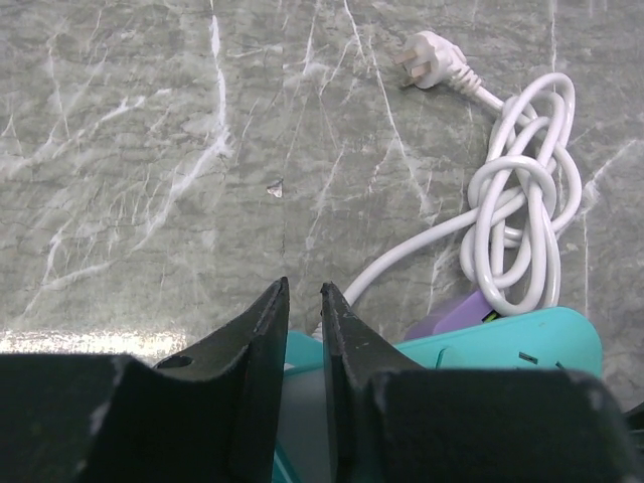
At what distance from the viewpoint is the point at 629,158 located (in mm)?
310

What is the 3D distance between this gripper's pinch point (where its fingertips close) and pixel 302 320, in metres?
0.058

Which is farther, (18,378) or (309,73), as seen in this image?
(309,73)

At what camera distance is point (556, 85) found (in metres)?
0.276

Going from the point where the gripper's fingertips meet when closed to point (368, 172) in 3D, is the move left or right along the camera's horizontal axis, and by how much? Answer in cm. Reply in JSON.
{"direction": "right", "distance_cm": 3.6}

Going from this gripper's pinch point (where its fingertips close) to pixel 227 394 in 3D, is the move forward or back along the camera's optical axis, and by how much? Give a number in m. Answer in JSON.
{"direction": "back", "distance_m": 0.095}

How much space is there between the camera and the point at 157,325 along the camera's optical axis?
0.609 ft

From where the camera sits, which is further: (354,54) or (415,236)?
(354,54)

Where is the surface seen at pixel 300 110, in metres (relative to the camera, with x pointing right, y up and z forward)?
(-0.013, 0.084, 0.246)

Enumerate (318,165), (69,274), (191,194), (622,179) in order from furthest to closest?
1. (622,179)
2. (318,165)
3. (191,194)
4. (69,274)

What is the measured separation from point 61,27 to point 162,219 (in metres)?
0.132

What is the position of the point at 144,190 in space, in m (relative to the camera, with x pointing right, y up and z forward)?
(-0.092, 0.028, 0.205)

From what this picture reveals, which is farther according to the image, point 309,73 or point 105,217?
point 309,73

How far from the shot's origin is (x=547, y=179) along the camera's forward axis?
8.68 inches

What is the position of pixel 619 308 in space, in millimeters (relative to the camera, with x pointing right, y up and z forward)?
(198, -43, 258)

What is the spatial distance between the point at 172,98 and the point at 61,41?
6.8 cm

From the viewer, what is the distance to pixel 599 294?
257 mm

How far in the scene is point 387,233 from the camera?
0.763 ft

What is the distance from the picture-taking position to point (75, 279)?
18.3cm

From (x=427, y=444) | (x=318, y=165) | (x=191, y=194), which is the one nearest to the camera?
(x=427, y=444)

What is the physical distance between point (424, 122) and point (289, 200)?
115 millimetres

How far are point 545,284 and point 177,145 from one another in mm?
217

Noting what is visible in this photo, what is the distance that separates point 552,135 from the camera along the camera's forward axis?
246 mm

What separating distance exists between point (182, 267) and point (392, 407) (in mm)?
182

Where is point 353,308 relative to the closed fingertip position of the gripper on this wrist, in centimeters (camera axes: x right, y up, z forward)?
(2.4, -1.7, 6.3)

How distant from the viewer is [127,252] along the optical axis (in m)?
0.193

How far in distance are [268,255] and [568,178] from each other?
7.30 inches
